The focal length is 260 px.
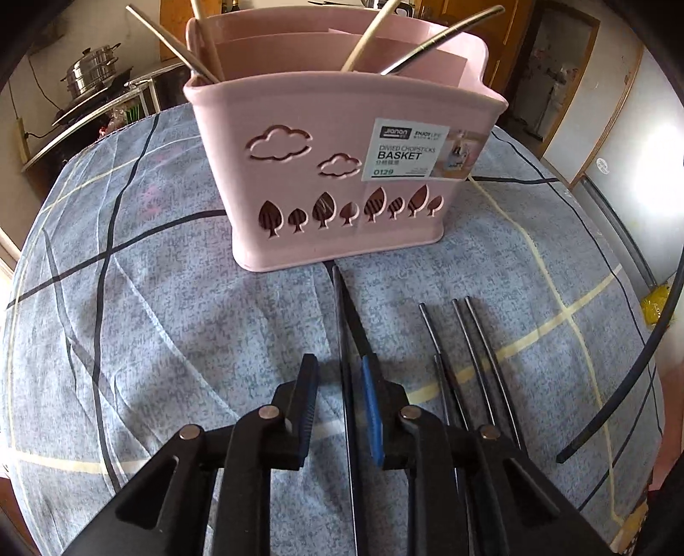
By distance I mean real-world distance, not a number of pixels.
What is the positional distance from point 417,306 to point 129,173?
12.16 inches

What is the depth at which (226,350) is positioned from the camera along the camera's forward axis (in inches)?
4.90

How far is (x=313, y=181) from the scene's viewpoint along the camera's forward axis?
112mm

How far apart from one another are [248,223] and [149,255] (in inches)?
3.49

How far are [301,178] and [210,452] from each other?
112 millimetres

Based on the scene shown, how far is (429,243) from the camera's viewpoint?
0.559ft

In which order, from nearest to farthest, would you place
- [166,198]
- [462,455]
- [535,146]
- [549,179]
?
[462,455] → [166,198] → [549,179] → [535,146]

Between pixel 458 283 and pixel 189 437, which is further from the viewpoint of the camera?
pixel 458 283

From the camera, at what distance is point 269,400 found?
0.115m

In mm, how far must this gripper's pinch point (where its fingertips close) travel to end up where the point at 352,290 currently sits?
42

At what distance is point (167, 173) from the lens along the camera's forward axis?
0.621 ft

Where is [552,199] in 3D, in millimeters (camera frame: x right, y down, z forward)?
(268, -118, 231)

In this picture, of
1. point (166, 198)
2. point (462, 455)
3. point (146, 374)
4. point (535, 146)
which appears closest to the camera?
point (462, 455)

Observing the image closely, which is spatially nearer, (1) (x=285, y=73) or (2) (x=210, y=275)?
(1) (x=285, y=73)

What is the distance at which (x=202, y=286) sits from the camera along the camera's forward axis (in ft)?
0.461

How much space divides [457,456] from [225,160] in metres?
0.134

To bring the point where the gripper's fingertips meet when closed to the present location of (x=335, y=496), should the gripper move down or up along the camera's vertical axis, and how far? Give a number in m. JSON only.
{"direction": "down", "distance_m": 0.059}

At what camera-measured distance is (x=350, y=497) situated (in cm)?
9.6

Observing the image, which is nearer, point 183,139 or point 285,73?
point 285,73

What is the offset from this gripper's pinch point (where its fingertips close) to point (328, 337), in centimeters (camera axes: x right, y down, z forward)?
(-0.4, -1.3, 0.3)

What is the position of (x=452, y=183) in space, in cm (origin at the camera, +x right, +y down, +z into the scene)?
(6.6, -6.4, 13.2)

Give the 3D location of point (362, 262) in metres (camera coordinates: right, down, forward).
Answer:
(0.015, -0.019, 0.159)

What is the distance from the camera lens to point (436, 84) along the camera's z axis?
74mm

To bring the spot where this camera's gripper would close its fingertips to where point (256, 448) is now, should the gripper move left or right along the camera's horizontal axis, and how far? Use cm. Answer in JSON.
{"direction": "left", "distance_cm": 2.2}

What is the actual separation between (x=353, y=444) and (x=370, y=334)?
2.25 inches

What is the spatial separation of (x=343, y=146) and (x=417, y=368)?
0.368 ft

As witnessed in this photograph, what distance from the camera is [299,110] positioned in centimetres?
7.7
